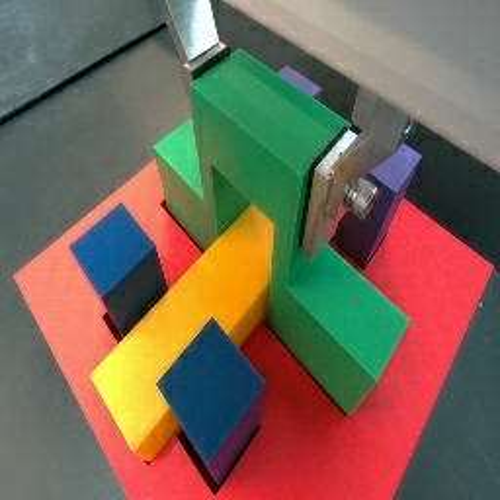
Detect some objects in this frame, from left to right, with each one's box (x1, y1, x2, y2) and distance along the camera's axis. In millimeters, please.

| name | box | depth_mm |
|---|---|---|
| red square board | [16, 162, 492, 500] | 157 |
| blue block | [70, 205, 166, 336] | 143 |
| yellow block | [92, 207, 273, 461] | 167 |
| blue block | [158, 320, 266, 484] | 116 |
| purple block | [279, 66, 322, 100] | 201 |
| purple block | [334, 145, 422, 268] | 194 |

